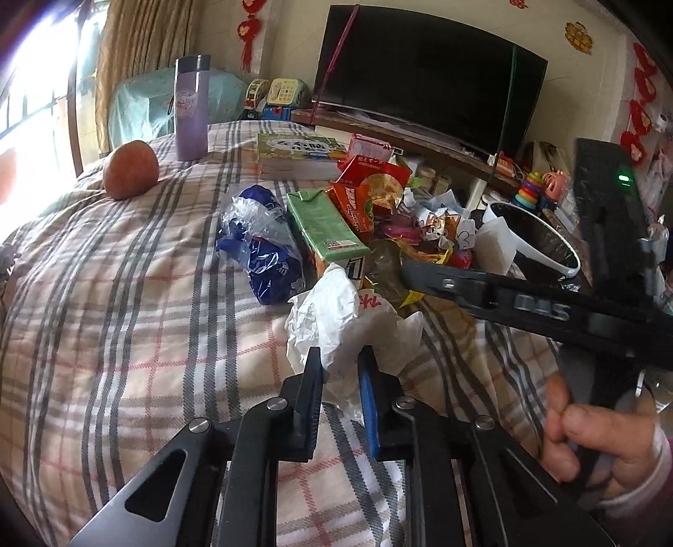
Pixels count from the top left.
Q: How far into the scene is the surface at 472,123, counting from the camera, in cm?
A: 98.9 centimeters
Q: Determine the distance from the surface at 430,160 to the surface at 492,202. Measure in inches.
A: 39.0 inches
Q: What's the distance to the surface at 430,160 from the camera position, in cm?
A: 119.4 centimeters
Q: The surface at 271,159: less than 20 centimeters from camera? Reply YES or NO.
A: NO
